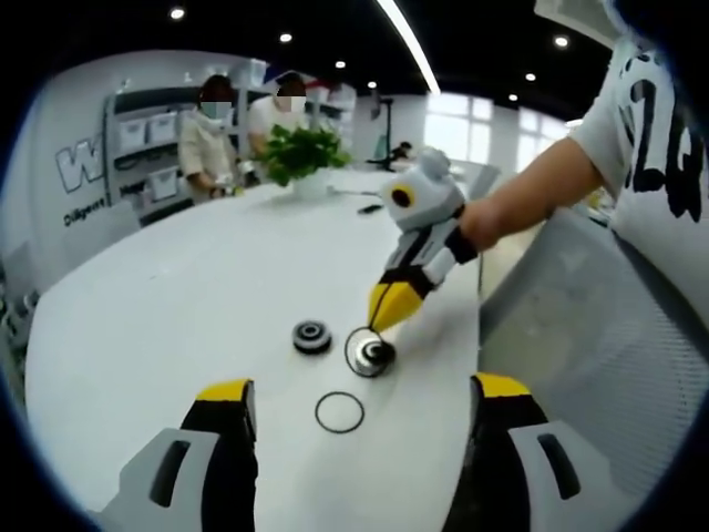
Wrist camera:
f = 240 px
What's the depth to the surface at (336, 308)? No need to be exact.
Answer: 32 cm
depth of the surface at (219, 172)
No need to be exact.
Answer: 109 cm
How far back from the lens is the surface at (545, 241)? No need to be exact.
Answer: 24 cm
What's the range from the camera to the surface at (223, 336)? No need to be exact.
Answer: 26 cm
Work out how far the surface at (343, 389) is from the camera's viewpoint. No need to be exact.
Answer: 21 cm
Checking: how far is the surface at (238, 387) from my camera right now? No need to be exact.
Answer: 9 cm
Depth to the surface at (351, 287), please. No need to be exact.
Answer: 36 cm
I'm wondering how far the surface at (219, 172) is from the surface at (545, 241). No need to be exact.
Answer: 146 cm
